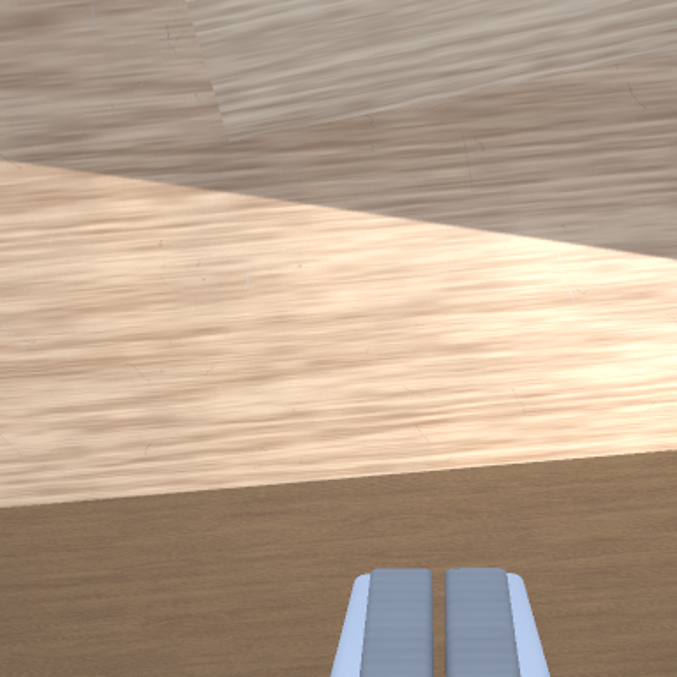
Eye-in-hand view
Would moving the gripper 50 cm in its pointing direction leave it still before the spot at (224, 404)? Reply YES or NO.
NO
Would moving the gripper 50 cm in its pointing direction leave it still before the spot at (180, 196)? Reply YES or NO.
NO
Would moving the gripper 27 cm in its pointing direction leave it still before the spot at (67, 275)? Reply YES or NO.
NO
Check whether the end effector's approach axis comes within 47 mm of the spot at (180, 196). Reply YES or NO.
NO
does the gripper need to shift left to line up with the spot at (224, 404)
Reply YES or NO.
YES
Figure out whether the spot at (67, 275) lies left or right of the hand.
left
